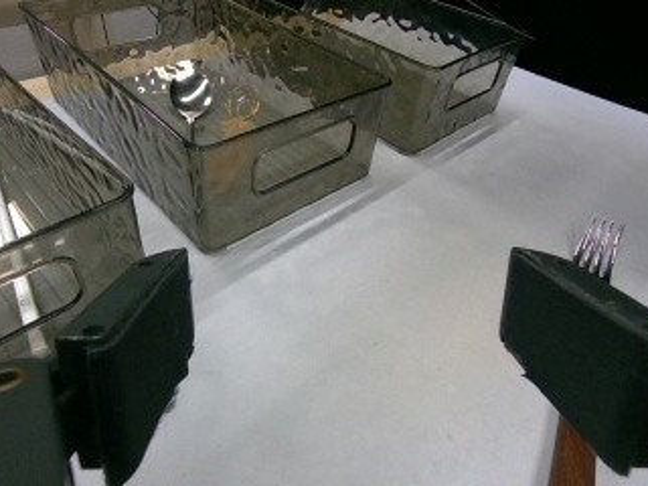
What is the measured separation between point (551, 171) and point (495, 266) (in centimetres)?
14.8

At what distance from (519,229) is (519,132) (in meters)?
0.15

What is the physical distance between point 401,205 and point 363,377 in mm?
145

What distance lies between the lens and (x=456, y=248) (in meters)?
0.30

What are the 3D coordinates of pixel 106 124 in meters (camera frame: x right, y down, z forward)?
(-0.151, -0.082, 0.301)

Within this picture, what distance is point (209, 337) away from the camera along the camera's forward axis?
0.23 meters

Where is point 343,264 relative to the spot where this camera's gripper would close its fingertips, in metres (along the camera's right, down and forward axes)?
(0.005, 0.006, 0.160)

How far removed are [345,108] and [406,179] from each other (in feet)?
0.32

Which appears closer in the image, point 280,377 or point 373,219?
point 280,377

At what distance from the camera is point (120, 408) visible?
65mm

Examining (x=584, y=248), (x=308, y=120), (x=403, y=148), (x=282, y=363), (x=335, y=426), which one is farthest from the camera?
(x=403, y=148)

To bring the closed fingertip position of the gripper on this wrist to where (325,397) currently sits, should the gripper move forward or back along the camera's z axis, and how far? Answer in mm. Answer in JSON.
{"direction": "forward", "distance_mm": 95}

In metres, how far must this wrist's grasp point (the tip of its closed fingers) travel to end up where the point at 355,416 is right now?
0.12

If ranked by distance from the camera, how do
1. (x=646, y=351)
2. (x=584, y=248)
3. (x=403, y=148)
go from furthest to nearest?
1. (x=403, y=148)
2. (x=584, y=248)
3. (x=646, y=351)

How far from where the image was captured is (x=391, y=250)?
28.7 centimetres

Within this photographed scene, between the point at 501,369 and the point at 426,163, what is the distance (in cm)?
19.2

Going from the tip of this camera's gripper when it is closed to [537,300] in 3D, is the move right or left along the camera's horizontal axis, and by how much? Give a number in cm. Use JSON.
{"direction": "right", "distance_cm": 3.5}

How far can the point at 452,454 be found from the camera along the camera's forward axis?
0.643 feet

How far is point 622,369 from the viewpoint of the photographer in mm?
68

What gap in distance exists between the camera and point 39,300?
0.22 meters

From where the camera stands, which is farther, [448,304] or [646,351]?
[448,304]

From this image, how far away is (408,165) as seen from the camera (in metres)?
0.36

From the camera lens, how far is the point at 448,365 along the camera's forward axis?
22.9 centimetres

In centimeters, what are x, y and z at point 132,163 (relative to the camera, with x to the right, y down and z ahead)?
(-12.8, -5.4, 29.1)

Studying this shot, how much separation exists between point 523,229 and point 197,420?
25.1cm

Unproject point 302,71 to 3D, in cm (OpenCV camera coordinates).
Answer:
(-1.7, -13.8, 35.4)

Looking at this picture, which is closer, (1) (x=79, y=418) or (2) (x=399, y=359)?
(1) (x=79, y=418)
